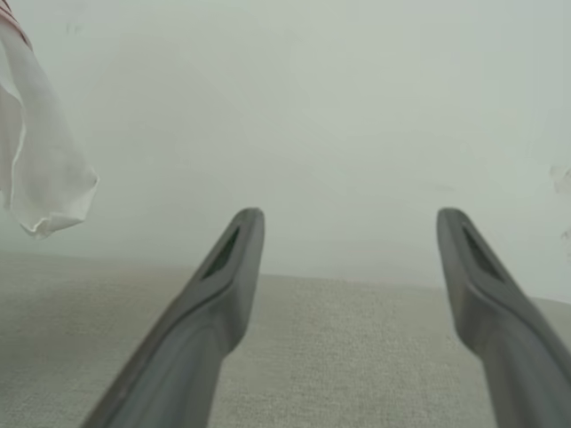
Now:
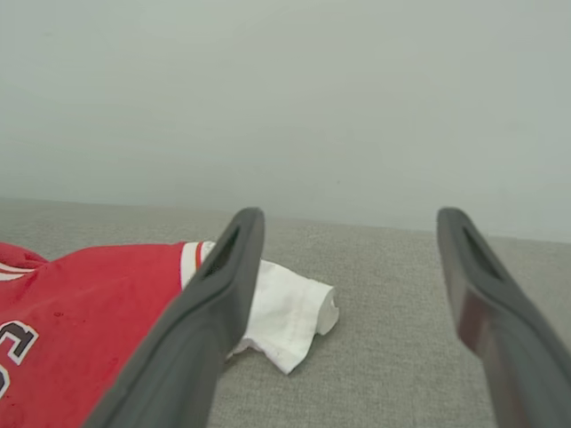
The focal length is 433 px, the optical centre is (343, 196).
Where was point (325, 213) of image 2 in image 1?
[271, 264]
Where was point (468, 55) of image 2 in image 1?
[402, 126]
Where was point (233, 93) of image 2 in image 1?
[188, 151]
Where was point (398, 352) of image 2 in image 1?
[327, 395]
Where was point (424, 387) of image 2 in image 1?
[347, 426]
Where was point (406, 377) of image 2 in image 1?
[332, 418]
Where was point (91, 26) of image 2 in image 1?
[52, 82]
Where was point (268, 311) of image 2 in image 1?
hidden
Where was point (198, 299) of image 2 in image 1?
on the gripper
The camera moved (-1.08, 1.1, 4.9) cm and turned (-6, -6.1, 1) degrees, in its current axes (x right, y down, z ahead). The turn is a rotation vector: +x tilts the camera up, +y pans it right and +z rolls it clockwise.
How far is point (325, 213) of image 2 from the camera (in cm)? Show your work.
Match in image 1: (271, 264)
Lens distortion: small
Without the rotation = (271, 264) rotated by (6, 6.1, -1) degrees = (319, 218)
Parallax in x = 319 - 325 = -6 px, too small to triangulate
Depth by eye ~ 65.6 cm
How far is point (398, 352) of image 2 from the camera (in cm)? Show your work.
Match in image 1: (327, 395)
Lens distortion: small
Without the rotation = (327, 395) rotated by (6, 6.1, -1) degrees = (376, 343)
Parallax in x = 376 - 398 = -22 px
Pixels from centre = 376 - 343 = 33 px
Depth = (focal length * move right - pixels from centre * move ahead) / parallax = (433 * (-1.08) - 33 * 4.9) / (-22) = (-467.64 - 161.7) / (-22) = -629.34 / (-22) = 28.6 cm
